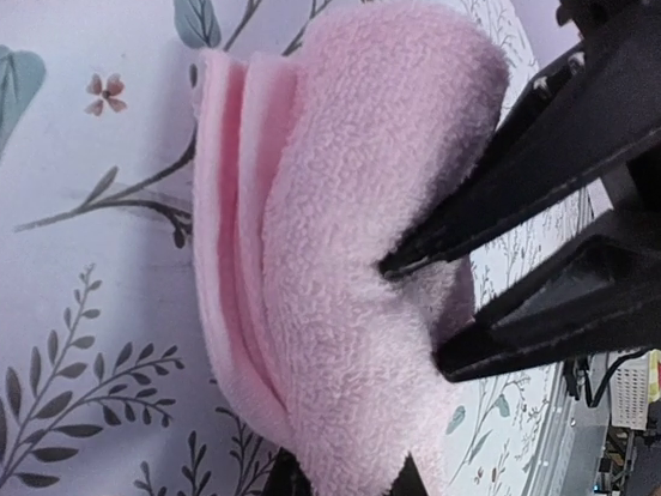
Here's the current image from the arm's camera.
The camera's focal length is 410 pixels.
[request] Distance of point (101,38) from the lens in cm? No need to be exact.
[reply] 8 centimetres
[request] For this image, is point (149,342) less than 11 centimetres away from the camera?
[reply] yes
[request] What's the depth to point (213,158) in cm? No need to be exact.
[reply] 9 centimetres
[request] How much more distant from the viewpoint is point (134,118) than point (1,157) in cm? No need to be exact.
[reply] 2 centimetres
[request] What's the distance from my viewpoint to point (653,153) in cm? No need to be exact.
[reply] 8 centimetres
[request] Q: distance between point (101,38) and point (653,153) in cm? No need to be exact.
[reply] 14 centimetres
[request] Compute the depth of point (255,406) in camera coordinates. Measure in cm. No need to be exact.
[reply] 8 centimetres
